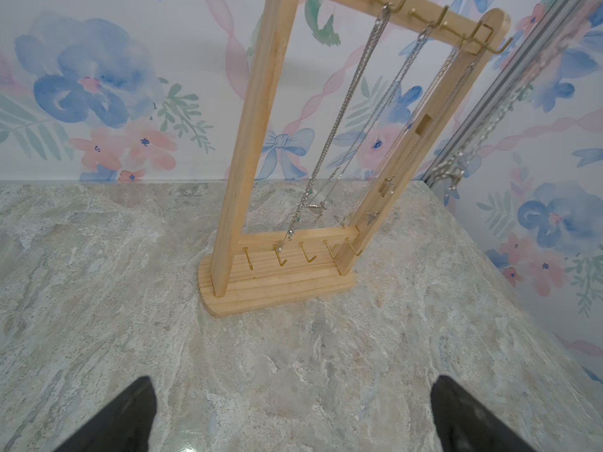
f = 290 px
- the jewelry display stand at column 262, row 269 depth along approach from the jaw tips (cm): 29.9
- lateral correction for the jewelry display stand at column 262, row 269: left
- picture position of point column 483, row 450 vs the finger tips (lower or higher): lower
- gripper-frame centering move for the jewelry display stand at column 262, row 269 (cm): 4.9 left, then 16.9 down
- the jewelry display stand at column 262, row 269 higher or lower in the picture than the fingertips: higher
